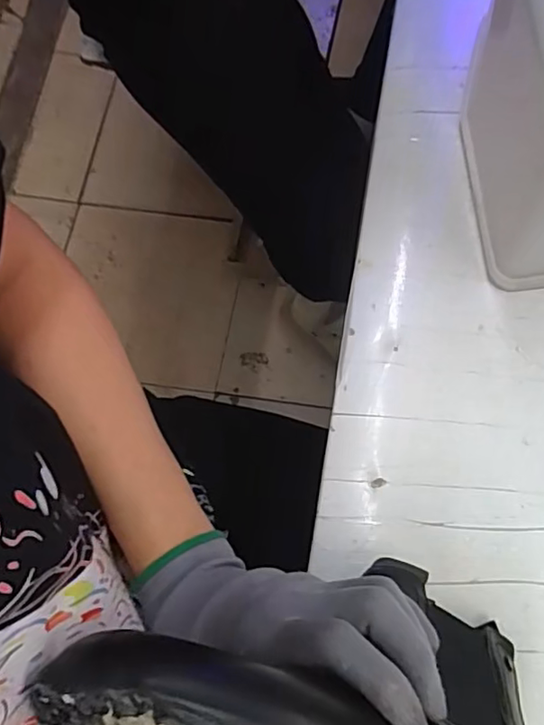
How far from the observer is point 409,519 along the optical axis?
36.4cm

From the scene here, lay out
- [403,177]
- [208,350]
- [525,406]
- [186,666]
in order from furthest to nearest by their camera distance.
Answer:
[208,350] > [403,177] > [525,406] > [186,666]

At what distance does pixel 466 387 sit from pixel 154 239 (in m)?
1.15

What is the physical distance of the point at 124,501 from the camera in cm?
31.1

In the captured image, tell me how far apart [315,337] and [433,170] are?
745 mm

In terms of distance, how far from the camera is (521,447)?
14.40 inches

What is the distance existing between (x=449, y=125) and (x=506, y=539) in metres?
0.32

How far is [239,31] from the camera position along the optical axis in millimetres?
714

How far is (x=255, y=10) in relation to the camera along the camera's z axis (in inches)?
27.45

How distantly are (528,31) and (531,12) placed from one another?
13 millimetres

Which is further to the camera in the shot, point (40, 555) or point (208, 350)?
point (208, 350)

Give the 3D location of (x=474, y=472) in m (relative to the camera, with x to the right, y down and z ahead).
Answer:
(0.136, 0.074, 0.366)

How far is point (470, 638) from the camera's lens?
306 mm

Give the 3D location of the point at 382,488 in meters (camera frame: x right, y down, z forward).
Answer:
(0.074, 0.084, 0.371)

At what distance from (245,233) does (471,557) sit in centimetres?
105.8

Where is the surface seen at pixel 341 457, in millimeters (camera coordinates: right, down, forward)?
(49, 65, 383)

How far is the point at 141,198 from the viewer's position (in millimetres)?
1478

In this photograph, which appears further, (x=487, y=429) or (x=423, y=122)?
(x=423, y=122)

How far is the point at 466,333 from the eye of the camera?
15.55 inches

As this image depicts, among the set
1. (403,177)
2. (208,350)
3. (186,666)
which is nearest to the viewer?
(186,666)

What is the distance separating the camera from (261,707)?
0.19 meters

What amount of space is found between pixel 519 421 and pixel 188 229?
3.742ft

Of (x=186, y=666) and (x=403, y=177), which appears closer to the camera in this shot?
(x=186, y=666)
